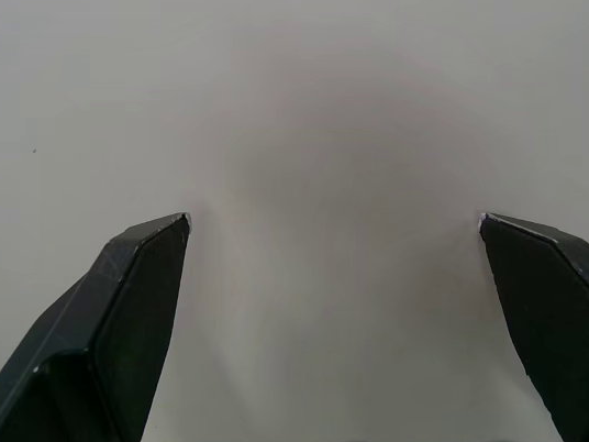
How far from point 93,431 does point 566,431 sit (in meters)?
0.07

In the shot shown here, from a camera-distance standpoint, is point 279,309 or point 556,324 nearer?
point 556,324

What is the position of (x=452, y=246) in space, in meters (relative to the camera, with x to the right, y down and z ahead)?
(0.037, 0.006, 0.101)

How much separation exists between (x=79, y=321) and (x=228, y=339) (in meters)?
0.05

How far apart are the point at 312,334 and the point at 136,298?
0.139 ft

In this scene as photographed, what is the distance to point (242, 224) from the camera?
4.60 inches

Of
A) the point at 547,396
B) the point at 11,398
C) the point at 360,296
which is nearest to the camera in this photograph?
the point at 11,398

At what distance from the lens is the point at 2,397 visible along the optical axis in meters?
0.06

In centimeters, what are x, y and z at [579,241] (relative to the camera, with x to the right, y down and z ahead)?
(5.0, 0.4, 7.4)

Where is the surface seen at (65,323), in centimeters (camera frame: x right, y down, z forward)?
(-3.2, 1.5, 6.2)

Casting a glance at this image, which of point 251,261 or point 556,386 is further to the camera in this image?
point 251,261

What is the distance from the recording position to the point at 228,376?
0.353 feet

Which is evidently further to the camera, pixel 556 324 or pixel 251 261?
pixel 251 261

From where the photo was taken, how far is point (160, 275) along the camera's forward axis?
0.267 ft

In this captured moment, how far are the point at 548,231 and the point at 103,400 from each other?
0.08 m

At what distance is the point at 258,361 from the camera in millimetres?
106

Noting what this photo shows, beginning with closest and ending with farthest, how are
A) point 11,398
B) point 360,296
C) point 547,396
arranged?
point 11,398 → point 547,396 → point 360,296

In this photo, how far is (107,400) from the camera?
6.3cm

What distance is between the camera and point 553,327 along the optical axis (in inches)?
2.88

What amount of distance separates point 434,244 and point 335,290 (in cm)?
2.6

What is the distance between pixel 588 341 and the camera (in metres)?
0.07

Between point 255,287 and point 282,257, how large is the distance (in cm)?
1.0

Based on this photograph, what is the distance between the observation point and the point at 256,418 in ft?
0.33
